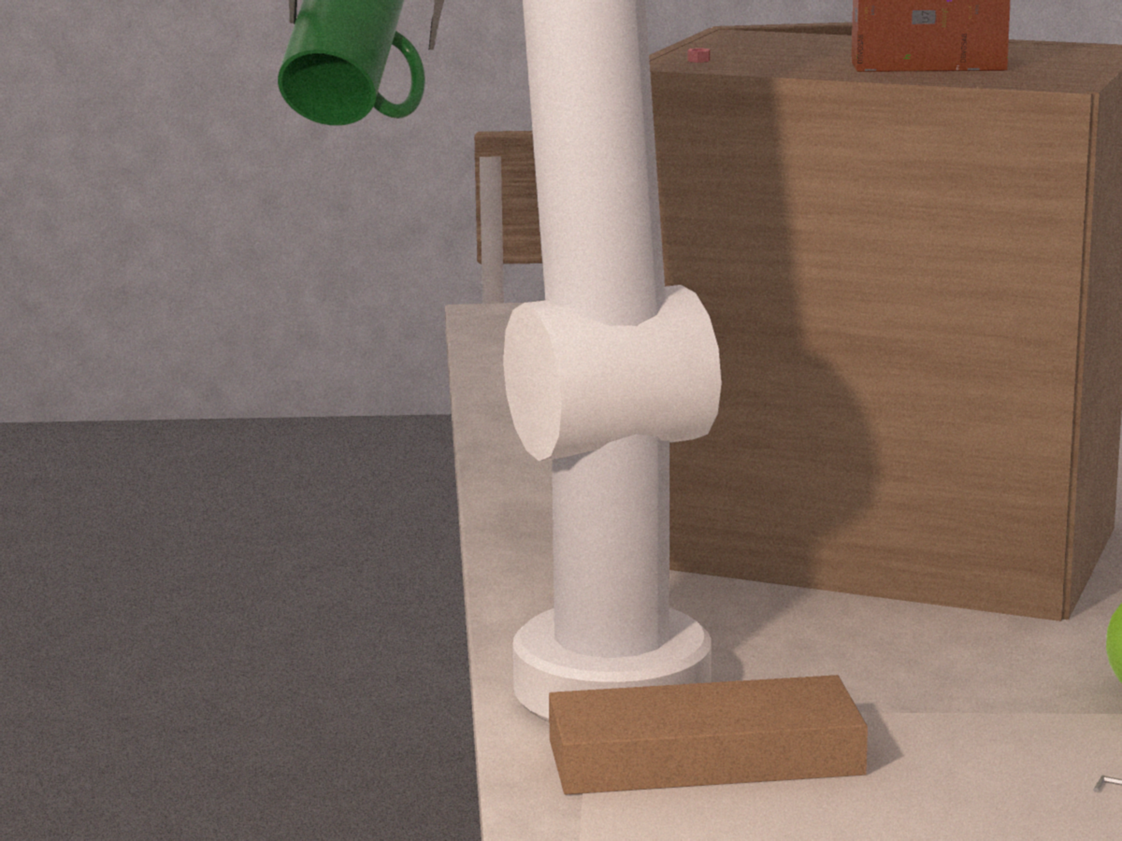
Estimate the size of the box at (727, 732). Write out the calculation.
True size ≈ 16.2 cm
Edges: (551, 743), (866, 724)
Size in pixels = √((866 - 551)² + (743 - 724)²) = 316 px
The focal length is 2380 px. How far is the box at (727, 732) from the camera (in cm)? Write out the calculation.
Distance = focal length · true size / size in pixels = 2380 · 16.2 / 316 = 122.0 cm
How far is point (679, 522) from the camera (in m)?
1.501
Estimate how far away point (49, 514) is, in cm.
420.3
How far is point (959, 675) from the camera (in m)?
1.352
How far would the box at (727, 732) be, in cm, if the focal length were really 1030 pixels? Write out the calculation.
Distance = focal length · true size / size in pixels = 1030 · 16.2 / 316 = 52.8 cm
